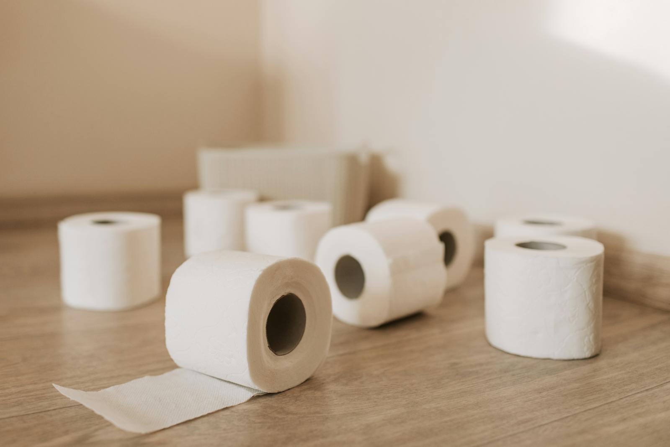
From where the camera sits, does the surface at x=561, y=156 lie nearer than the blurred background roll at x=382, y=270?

no

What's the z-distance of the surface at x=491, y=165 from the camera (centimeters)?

Around 100.4 centimeters.

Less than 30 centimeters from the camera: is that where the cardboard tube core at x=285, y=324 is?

no

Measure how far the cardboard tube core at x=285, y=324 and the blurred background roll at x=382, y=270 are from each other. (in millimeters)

Estimated: 118 millimeters.

